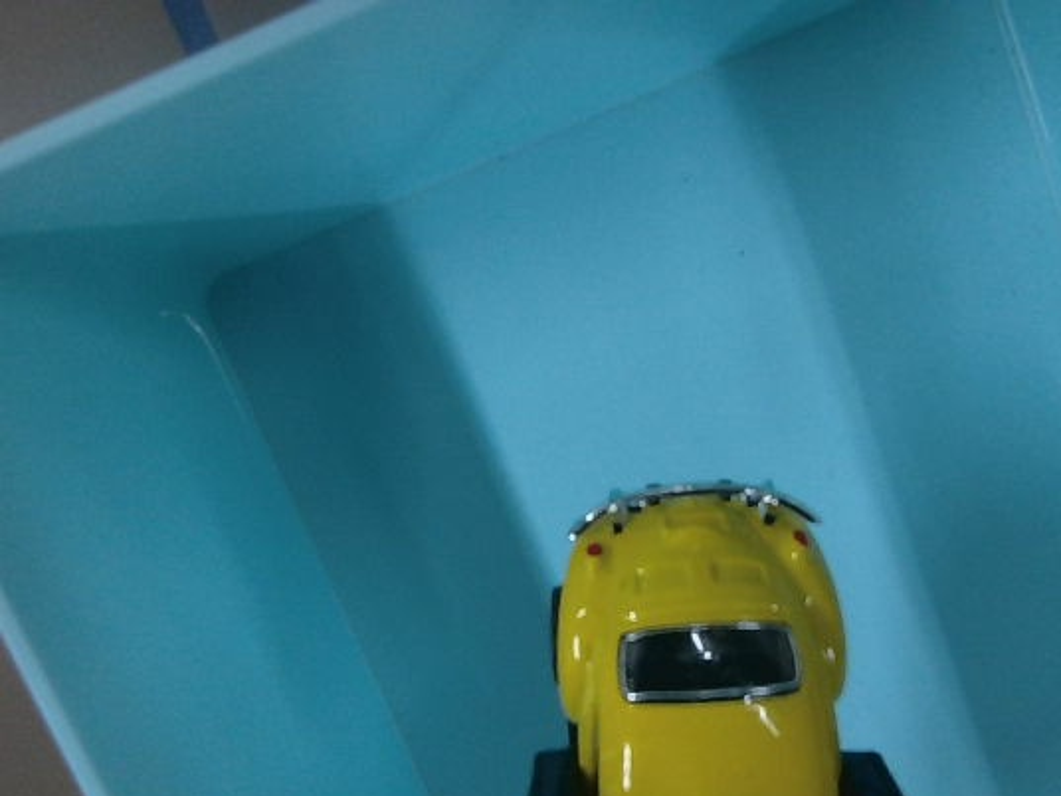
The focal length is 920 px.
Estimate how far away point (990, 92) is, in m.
0.231
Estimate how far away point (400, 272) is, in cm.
24.4
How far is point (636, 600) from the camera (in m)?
0.137
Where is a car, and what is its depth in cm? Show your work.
Position in the image: (697, 624)
Endpoints: (567, 715), (834, 715)
Apparent size = 834 − 567 = 267 px
Physical size ≈ 4.1 cm
Depth = focal length × physical size ÷ apparent size = 920 × 4.1 ÷ 267 = 14.1 cm
